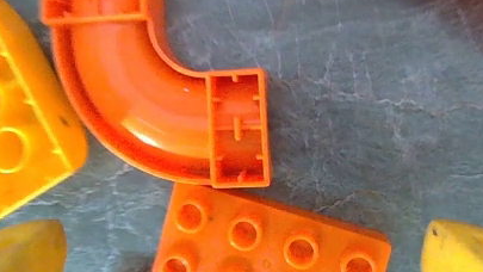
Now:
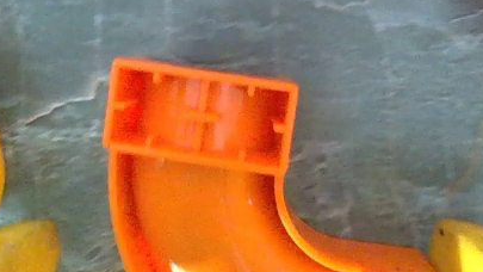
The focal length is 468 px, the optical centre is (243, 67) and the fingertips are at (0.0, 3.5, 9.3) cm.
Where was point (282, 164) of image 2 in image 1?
[140, 15]
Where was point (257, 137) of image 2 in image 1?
[128, 1]
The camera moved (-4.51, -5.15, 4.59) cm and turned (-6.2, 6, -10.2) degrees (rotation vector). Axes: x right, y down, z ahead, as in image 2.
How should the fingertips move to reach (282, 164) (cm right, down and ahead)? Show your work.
Same point in image 1: (140, 15)
Lens distortion: small
Corrected for the turn = (140, 15) rotated by (6.2, -6, 10.2) degrees = (101, -62)
Parallax in y = -62 − 164 = -226 px
Pixels from centre = -62 − 67 = -129 px
Depth = (focal length × move down − pixels from centre × move ahead) / parallax = (468 × (-5.15) − (-129) × 4.59) / (-226) = (-2410.2 − (-592.11)) / (-226) = -1818.09 / (-226) = 8.0 cm
Right of the camera = (x − centre x) × depth / focal length = (282 − 243) × 8.0 / 468 = 0.7 cm
Down from the camera = (y − centre y) × depth / focal length = (164 − 67) × 8.0 / 468 = 1.7 cm
Offset = (right, down, depth) − fingertips = (0.7, 1.7, 8.0) − (0.0, 3.5, 9.3) = (0.7, -1.8, -1.3) cm
Is that point where the fingertips would close? no
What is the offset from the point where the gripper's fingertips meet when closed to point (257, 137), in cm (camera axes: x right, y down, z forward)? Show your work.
Same point in image 1: (128, 1)
Lens distortion: small
Corrected for the turn = (128, 1) rotated by (6.2, -6, 10.2) degrees = (90, -79)
Parallax in y = -79 − 137 = -216 px
Pixels from centre = -79 − 67 = -146 px
Depth = (focal length × move down − pixels from centre × move ahead) / parallax = (468 × (-5.15) − (-146) × 4.59) / (-216) = (-2410.2 − (-670.14)) / (-216) = -1740.06 / (-216) = 8.1 cm
Right of the camera = (x − centre x) × depth / focal length = (257 − 243) × 8.1 / 468 = 0.2 cm
Down from the camera = (y − centre y) × depth / focal length = (137 − 67) × 8.1 / 468 = 1.2 cm
Offset = (right, down, depth) − fingertips = (0.2, 1.2, 8.1) − (0.0, 3.5, 9.3) = (0.2, -2.3, -1.2) cm
Is that point where the fingertips would close? no
